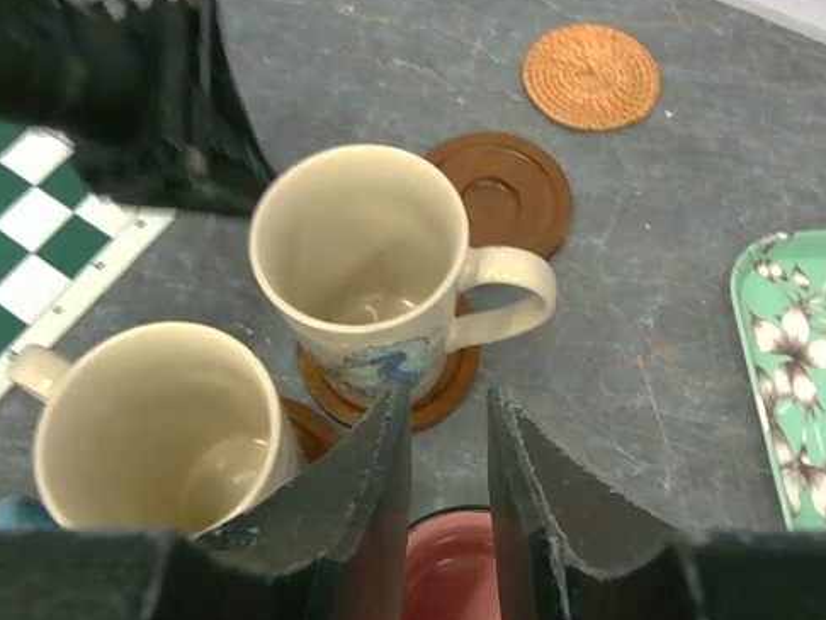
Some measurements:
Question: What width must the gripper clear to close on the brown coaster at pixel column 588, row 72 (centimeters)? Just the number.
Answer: 9.9

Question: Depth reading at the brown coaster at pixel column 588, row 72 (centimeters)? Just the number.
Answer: 53.3

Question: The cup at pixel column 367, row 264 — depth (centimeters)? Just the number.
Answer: 36.6

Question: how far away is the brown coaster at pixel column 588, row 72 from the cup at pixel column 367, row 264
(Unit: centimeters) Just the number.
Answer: 26.5

